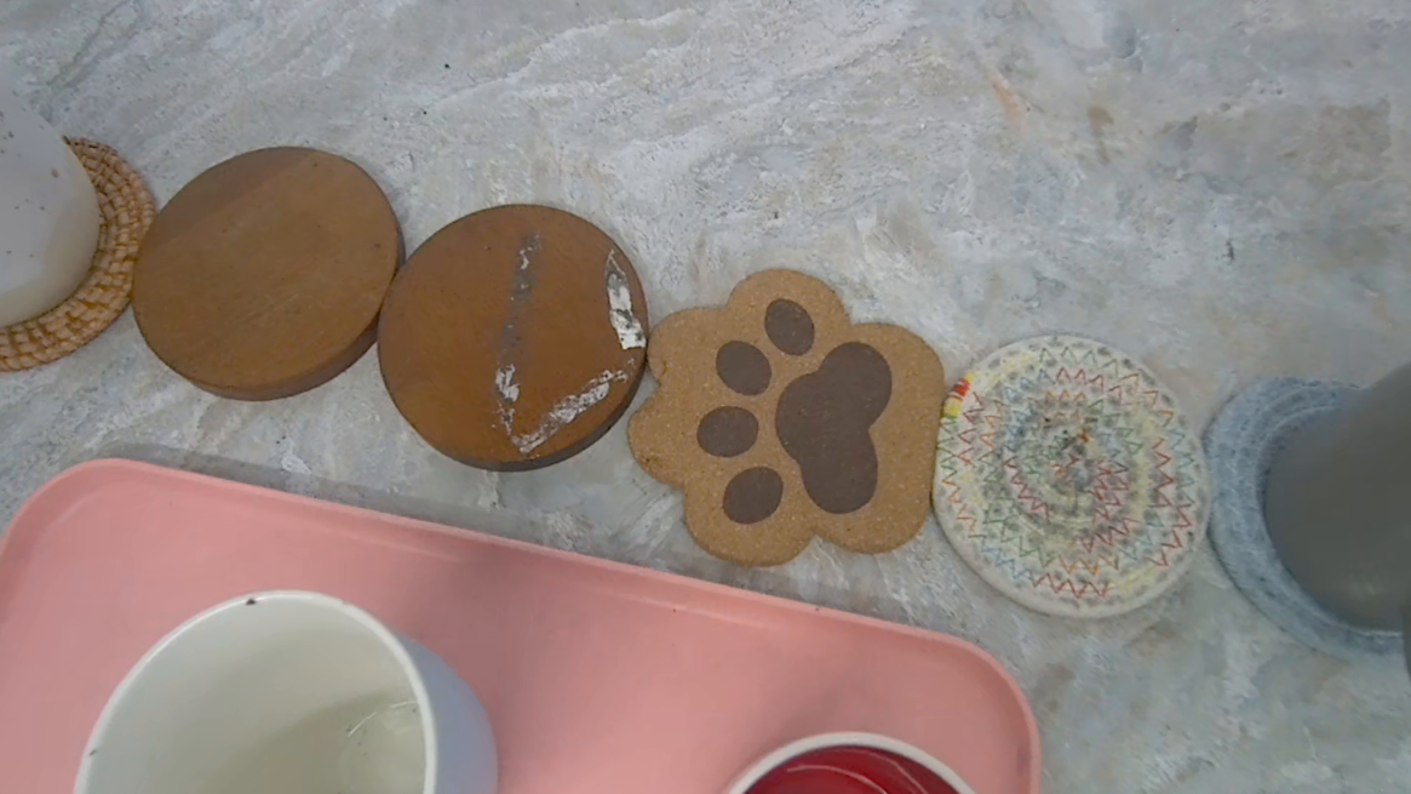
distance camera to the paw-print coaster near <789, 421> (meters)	0.333
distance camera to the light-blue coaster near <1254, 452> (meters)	0.324
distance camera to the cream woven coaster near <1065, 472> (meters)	0.322
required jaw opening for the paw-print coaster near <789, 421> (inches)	4.7
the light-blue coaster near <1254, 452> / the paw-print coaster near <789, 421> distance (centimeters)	18.6
